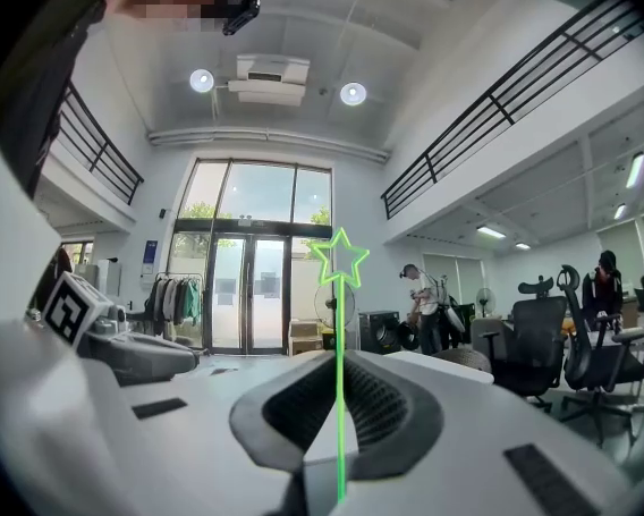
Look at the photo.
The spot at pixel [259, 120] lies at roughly 3.73 m from the camera.
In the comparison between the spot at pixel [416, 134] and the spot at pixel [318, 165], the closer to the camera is the spot at pixel [416, 134].
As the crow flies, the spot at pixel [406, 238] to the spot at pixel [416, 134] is 2.52 m.
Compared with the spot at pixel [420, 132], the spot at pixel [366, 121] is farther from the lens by 1.17 m.
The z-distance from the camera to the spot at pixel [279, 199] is 3.93 m.
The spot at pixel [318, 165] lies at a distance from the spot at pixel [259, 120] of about 1.99 m.
